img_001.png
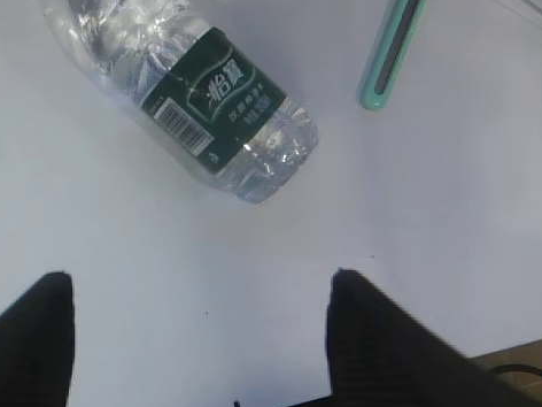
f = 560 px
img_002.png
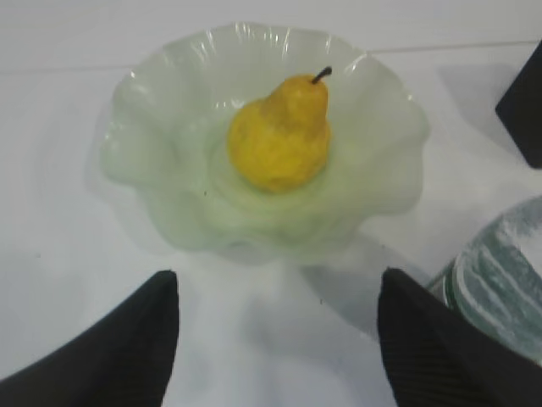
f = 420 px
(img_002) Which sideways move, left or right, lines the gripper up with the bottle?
right
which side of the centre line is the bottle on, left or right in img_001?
left
